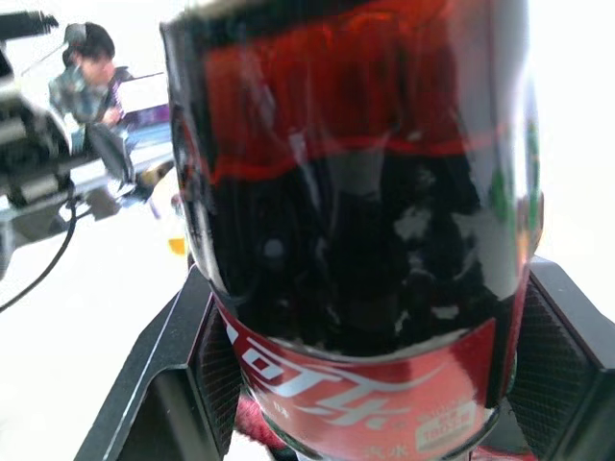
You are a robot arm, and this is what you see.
Input: How far back from the lens is the surface at (77,147)? Tell me briefly.
Output: It's roughly 8.4 inches from the lens.
Input: Give me the depth of the surface at (562,387). Tell me briefly.
Output: Depth: 2.4 inches.
Input: Please report the distance between the lens and the surface at (315,383). Tell me briefly.
Output: Approximately 2.3 inches.
